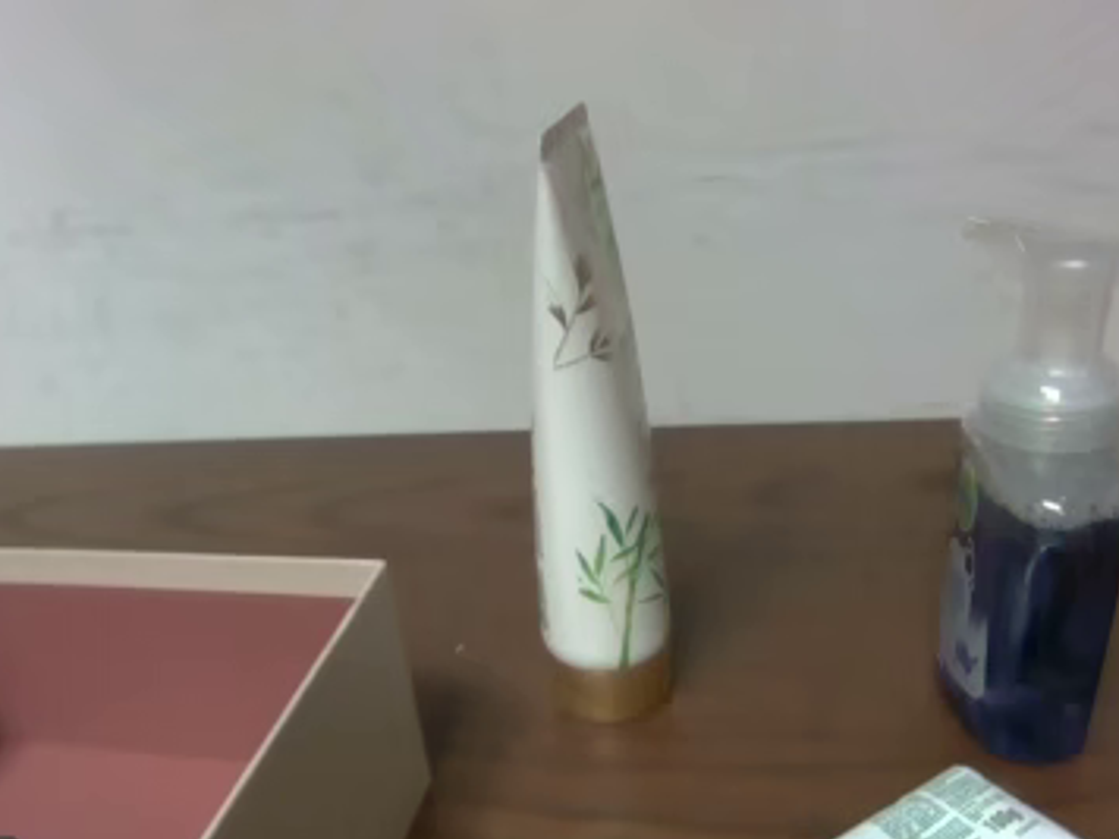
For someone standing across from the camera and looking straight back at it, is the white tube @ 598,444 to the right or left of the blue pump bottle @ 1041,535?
right
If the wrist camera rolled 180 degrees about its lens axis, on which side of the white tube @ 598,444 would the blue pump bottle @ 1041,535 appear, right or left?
left
